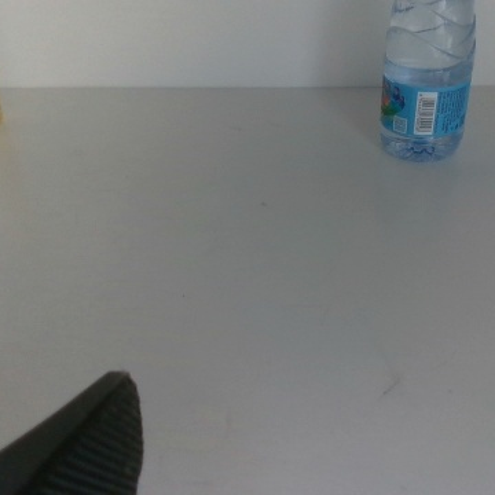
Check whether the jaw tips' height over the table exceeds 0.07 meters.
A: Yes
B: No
A: Yes

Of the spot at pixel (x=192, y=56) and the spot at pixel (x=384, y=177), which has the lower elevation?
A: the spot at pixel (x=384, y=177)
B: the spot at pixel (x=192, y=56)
A: the spot at pixel (x=384, y=177)

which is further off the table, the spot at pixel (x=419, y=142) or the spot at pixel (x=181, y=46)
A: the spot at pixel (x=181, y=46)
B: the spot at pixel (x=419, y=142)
A: the spot at pixel (x=181, y=46)

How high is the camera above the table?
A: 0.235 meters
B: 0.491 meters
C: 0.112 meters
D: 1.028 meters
A: 0.235 meters

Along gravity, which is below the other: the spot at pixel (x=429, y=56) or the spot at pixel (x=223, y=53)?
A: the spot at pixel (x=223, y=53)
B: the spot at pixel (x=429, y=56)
A: the spot at pixel (x=223, y=53)

